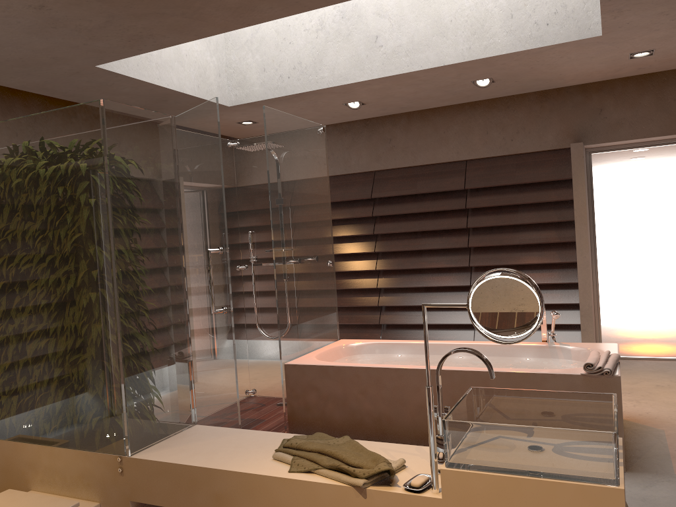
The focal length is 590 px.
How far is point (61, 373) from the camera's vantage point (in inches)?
82.1

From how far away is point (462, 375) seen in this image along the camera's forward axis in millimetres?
3357

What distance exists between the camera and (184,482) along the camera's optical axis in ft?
6.14

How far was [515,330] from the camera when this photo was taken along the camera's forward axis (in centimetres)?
142

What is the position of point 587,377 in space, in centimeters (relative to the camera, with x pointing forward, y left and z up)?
(307, -131, -65)

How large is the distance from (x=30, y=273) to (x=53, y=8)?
57.7 inches

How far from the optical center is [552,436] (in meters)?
1.39

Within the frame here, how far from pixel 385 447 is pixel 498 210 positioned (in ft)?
13.6

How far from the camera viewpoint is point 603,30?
368 cm

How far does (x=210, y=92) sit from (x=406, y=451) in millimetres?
3765

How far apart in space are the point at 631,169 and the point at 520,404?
14.5ft

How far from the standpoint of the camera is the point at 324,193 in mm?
4561

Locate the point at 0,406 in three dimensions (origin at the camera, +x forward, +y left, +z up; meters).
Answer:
(2.24, 1.29, -0.58)

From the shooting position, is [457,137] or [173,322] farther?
[457,137]

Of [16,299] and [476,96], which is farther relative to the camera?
[476,96]

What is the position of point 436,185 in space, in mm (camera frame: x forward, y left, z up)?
(5856, -981, 683)

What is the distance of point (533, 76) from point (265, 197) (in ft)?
7.82

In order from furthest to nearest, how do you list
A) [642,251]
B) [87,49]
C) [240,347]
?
[642,251]
[240,347]
[87,49]

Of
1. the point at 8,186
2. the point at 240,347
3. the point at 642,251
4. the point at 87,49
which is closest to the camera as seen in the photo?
the point at 8,186

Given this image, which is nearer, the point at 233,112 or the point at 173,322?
the point at 173,322

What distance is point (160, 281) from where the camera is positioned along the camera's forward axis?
84.2 inches

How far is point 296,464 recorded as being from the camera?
1766 millimetres

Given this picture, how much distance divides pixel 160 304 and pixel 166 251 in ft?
0.65
